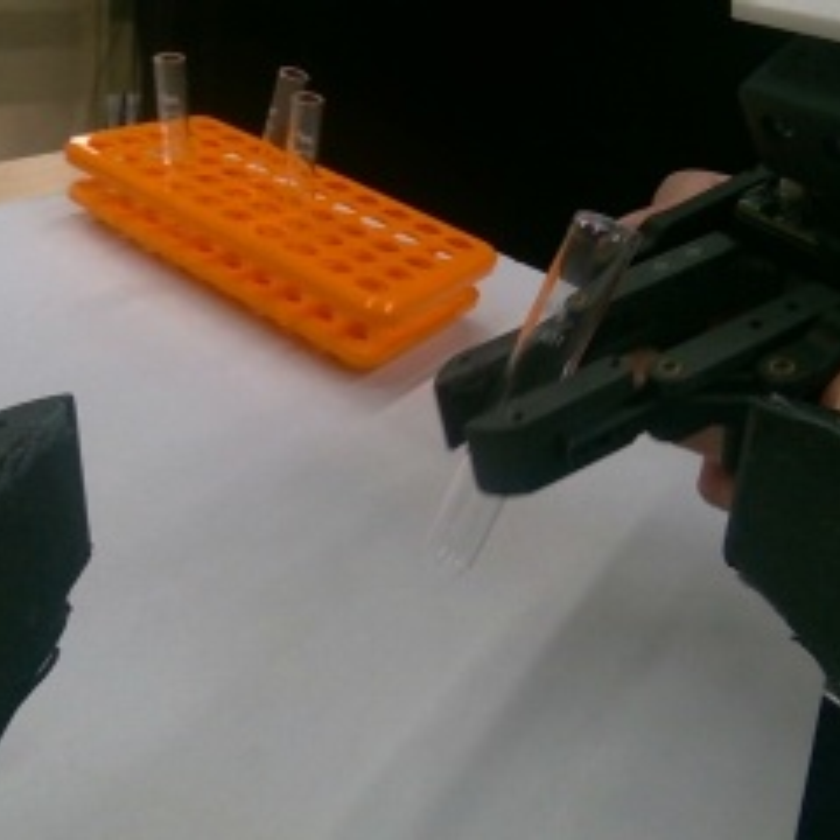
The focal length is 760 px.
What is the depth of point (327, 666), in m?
0.249
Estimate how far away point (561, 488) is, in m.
0.348
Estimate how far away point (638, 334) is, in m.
0.200
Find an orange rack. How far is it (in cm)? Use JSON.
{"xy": [348, 267], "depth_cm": 38.4}
